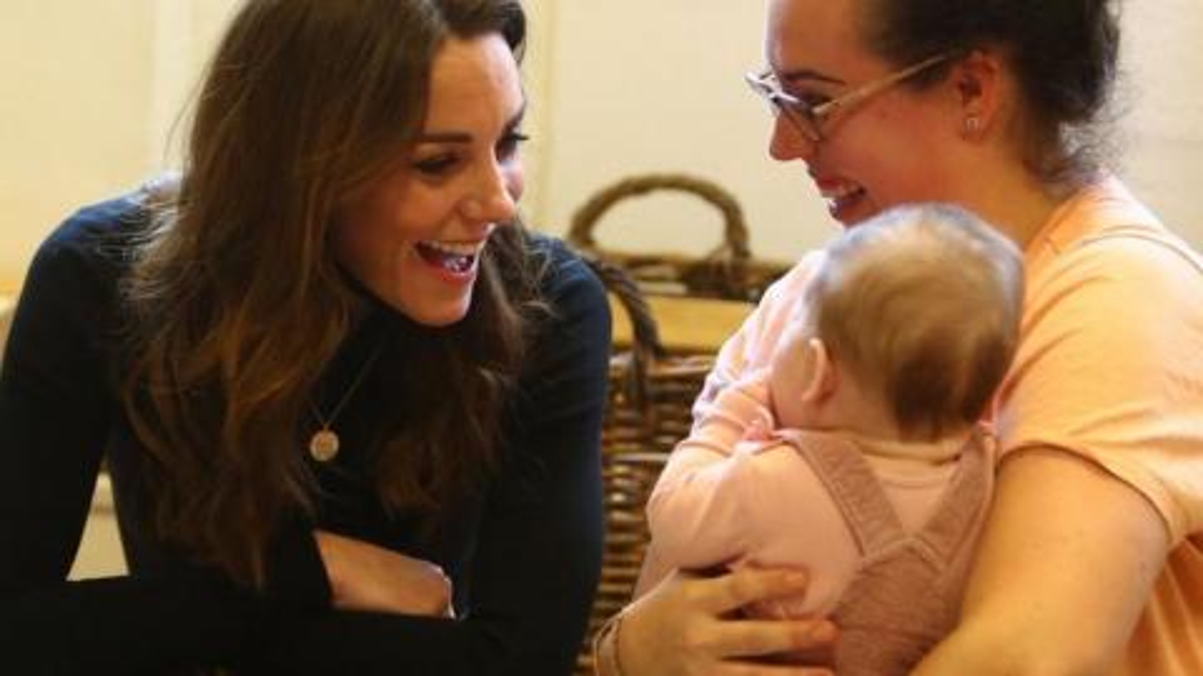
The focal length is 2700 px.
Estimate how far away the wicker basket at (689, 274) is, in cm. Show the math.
Edge pixels: (573, 216), (787, 269)
Physical span ~ 26.0 cm
Span in pixels = sqrt((787 - 573)**2 + (269 - 216)**2) = 220 px
Depth = focal length * physical span / span in pixels = 2700 * 26.0 / 220 = 319.1 cm
